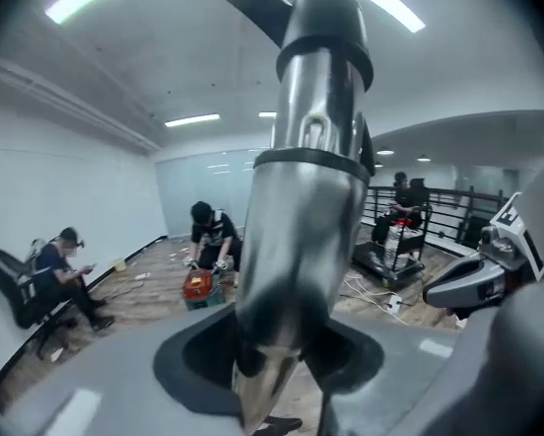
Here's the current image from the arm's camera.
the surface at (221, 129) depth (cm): 403
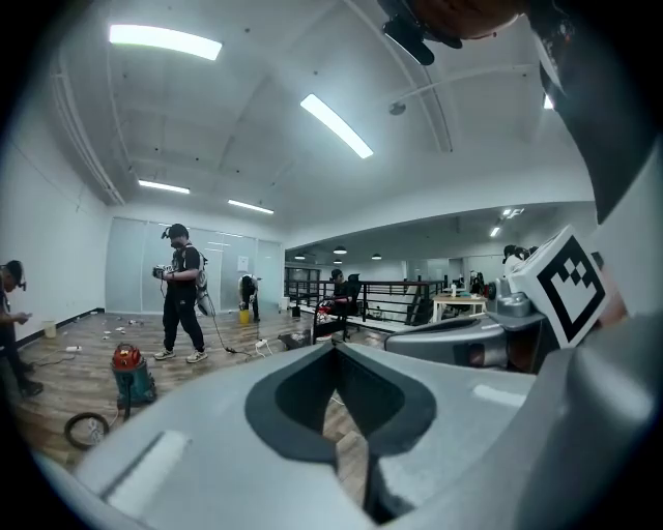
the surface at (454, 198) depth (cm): 212
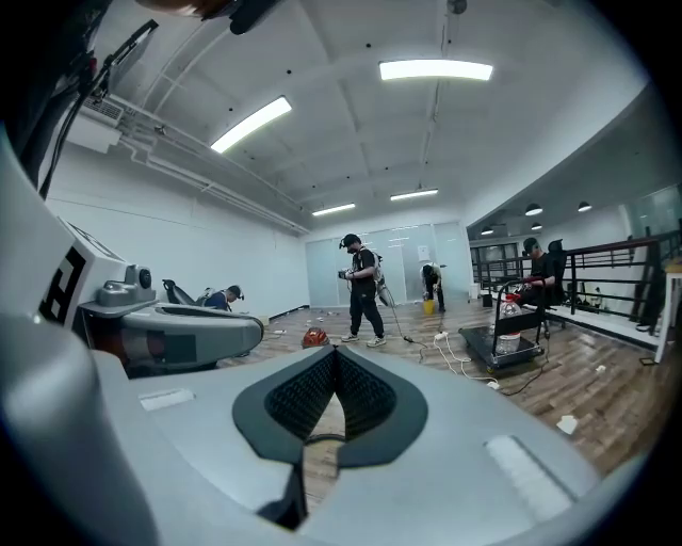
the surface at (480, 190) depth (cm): 302
